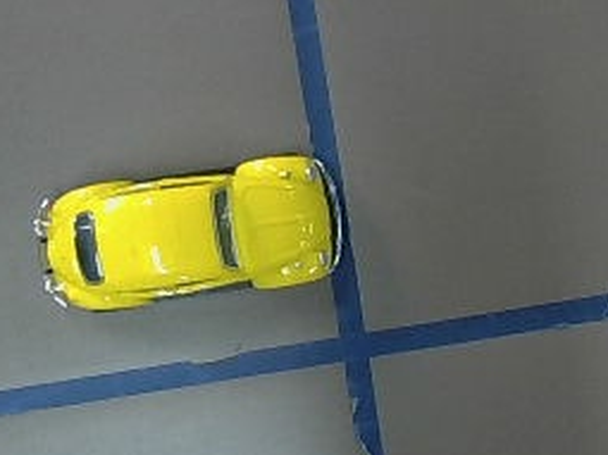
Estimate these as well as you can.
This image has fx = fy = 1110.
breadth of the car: 4.1 cm
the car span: 11.0 cm
